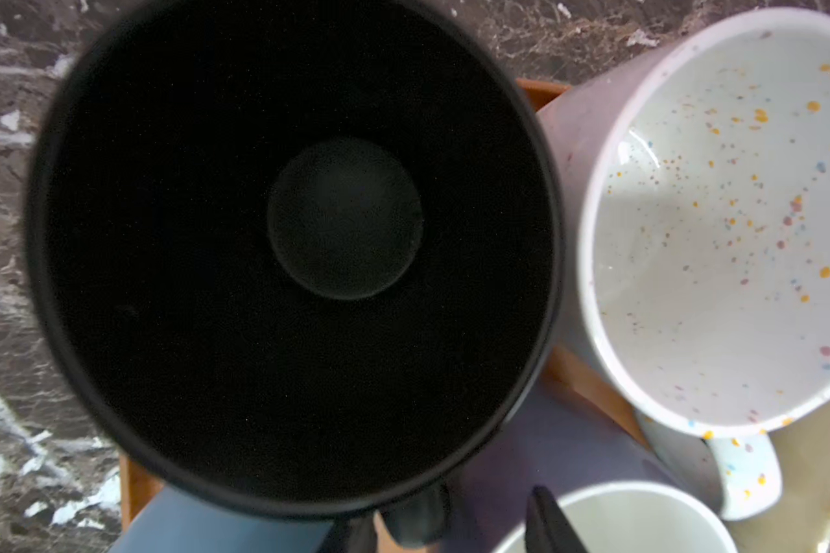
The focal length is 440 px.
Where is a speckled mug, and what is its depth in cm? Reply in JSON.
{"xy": [742, 148], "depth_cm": 12.8}
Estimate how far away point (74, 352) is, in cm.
6.8
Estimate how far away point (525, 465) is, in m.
0.125
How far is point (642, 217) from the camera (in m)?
0.166
